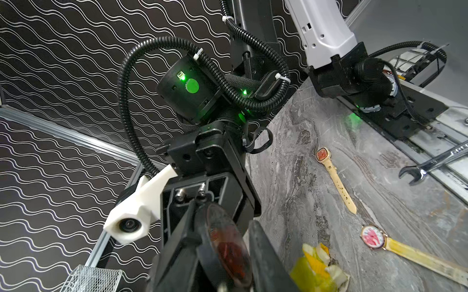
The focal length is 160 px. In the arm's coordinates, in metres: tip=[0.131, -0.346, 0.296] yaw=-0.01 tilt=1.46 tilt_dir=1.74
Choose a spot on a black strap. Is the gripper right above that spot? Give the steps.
Black strap: pixel (249, 148)
Where the gripper would land: (230, 230)
Error right in the image ≈ 0.001 m
Error up in the image ≈ 0.078 m
Image right, in the arm's axes = (cos(yaw), sin(yaw)) = (cos(-0.01), sin(-0.01)) = (1.000, -0.010)
Image up, in the arm's axes = (-sin(yaw), cos(yaw)) = (0.010, 1.000)
Move = error right × image right + error up × image up = 0.001 × (1.000, -0.010) + 0.078 × (0.010, 1.000) = (0.002, 0.078) m
Target = tip + move = (0.131, -0.346) + (0.002, 0.078) = (0.133, -0.268) m
Length of the move = √(0.002² + 0.078²) = 0.078 m
Lined up (within 0.02 m)? 0.078 ≥ 0.02, so no
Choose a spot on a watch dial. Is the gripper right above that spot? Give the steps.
Watch dial: pixel (373, 237)
Where the gripper would land: (230, 230)
Error right in the image ≈ -0.034 m (as if seen from straight overhead; perspective puts the point's pixel right of the landing spot)
Error up in the image ≈ 0.065 m (as if seen from straight overhead; perspective puts the point's pixel below the landing spot)
Image right, in the arm's axes = (cos(yaw), sin(yaw)) = (cos(-0.01), sin(-0.01)) = (1.000, -0.010)
Image up, in the arm's axes = (-sin(yaw), cos(yaw)) = (0.010, 1.000)
Move = error right × image right + error up × image up = -0.034 × (1.000, -0.010) + 0.065 × (0.010, 1.000) = (-0.033, 0.065) m
Target = tip + move = (0.131, -0.346) + (-0.033, 0.065) = (0.098, -0.281) m
Length of the move = √((-0.033)² + 0.065²) = 0.073 m
Lined up (within 0.02 m)? 0.073 ≥ 0.02, so no
